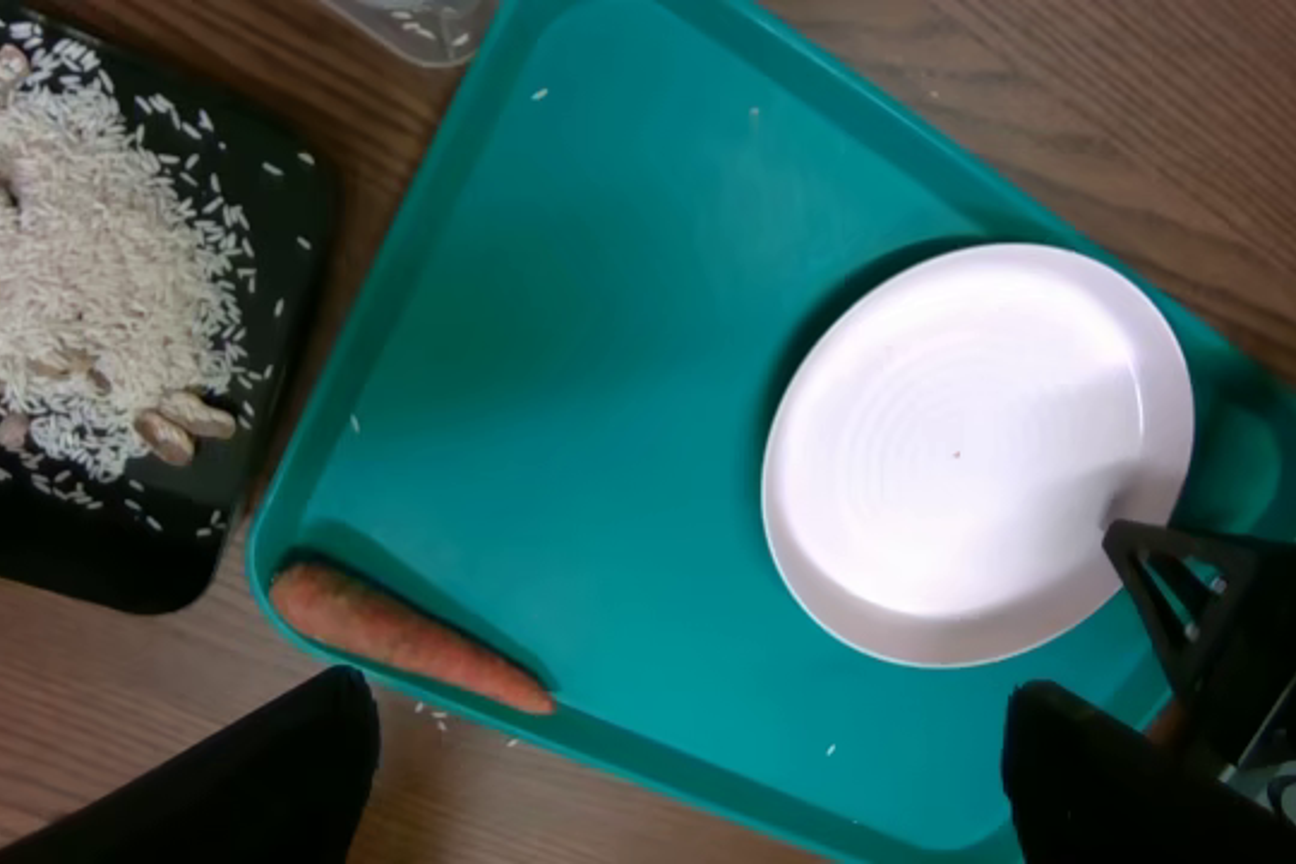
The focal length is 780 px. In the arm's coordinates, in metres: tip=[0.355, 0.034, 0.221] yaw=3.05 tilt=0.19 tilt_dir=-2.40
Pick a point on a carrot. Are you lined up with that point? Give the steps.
Carrot: at (342, 613)
Spot straight below the gripper: (616, 344)
Offset right in the image: about -0.110 m
Offset up in the image: about -0.102 m
Image right, in the arm's axes = (cos(yaw), sin(yaw)) = (cos(3.05), sin(3.05)) = (-0.996, 0.091)
Image up, in the arm's axes = (-sin(yaw), cos(yaw)) = (-0.091, -0.996)
Move = offset right * image right + offset up * image up = -0.110 * (-0.996, 0.091) + (-0.102) * (-0.091, -0.996) = (0.119, 0.092) m
New position = tip + move = (0.355, 0.034) + (0.119, 0.092) = (0.474, 0.126) m
Distance to move = sqrt(0.119^2 + 0.092^2) = 0.150 m
Lined up (within 0.02 m)? 0.150 >= 0.02, so no
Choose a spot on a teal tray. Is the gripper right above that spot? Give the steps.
Teal tray: at (678, 183)
Spot straight below the gripper: (616, 344)
Offset right in the image: about 0.024 m
Offset up in the image: about 0.060 m
Image right, in the arm's axes = (cos(yaw), sin(yaw)) = (cos(3.05), sin(3.05)) = (-0.996, 0.091)
Image up, in the arm's axes = (-sin(yaw), cos(yaw)) = (-0.091, -0.996)
Move = offset right * image right + offset up * image up = 0.024 * (-0.996, 0.091) + 0.060 * (-0.091, -0.996) = (-0.029, -0.058) m
New position = tip + move = (0.355, 0.034) + (-0.029, -0.058) = (0.326, -0.024) m
Distance to move = sqrt((-0.029)^2 + (-0.058)^2) = 0.065 m
Lined up (within 0.02 m)? 0.065 >= 0.02, so no
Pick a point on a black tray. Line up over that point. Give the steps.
Black tray: at (97, 555)
Spot straight below the gripper: (616, 344)
Offset right in the image: about -0.201 m
Offset up in the image: about -0.078 m
Image right, in the arm's axes = (cos(yaw), sin(yaw)) = (cos(3.05), sin(3.05)) = (-0.996, 0.091)
Image up, in the arm's axes = (-sin(yaw), cos(yaw)) = (-0.091, -0.996)
Move = offset right * image right + offset up * image up = -0.201 * (-0.996, 0.091) + (-0.078) * (-0.091, -0.996) = (0.207, 0.059) m
New position = tip + move = (0.355, 0.034) + (0.207, 0.059) = (0.562, 0.093) m
Distance to move = sqrt(0.207^2 + 0.059^2) = 0.215 m
Lined up before the move (within 0.02 m)? 0.215 >= 0.02, so no
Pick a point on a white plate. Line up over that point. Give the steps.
White plate: at (982, 430)
Spot straight below the gripper: (616, 344)
Offset right in the image: about 0.155 m
Offset up in the image: about -0.038 m
Image right, in the arm's axes = (cos(yaw), sin(yaw)) = (cos(3.05), sin(3.05)) = (-0.996, 0.091)
Image up, in the arm's axes = (-sin(yaw), cos(yaw)) = (-0.091, -0.996)
Move = offset right * image right + offset up * image up = 0.155 * (-0.996, 0.091) + (-0.038) * (-0.091, -0.996) = (-0.151, 0.052) m
New position = tip + move = (0.355, 0.034) + (-0.151, 0.052) = (0.204, 0.086) m
Distance to move = sqrt((-0.151)^2 + 0.052^2) = 0.160 m
Lined up before the move (within 0.02 m)? 0.160 >= 0.02, so no
